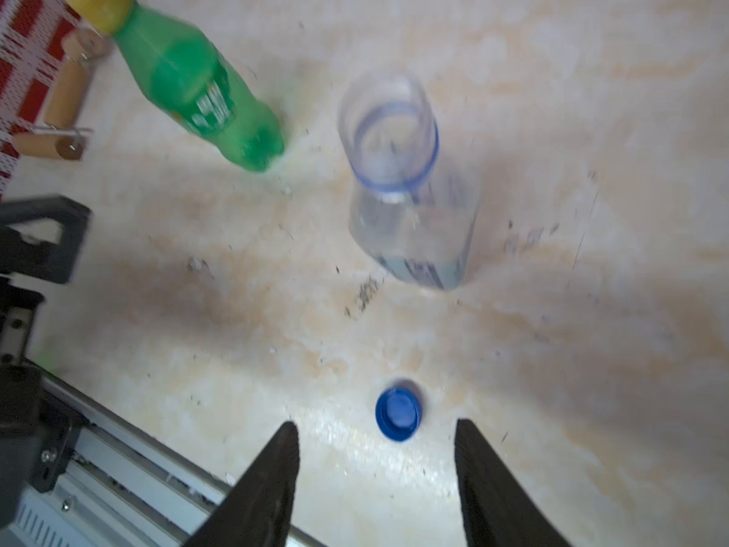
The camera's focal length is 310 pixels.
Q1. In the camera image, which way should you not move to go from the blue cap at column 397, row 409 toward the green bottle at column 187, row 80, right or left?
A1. right

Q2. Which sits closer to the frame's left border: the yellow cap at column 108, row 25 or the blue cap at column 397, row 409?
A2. the yellow cap

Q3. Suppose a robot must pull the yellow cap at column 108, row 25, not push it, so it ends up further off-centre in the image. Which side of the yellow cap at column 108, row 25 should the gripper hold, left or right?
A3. left

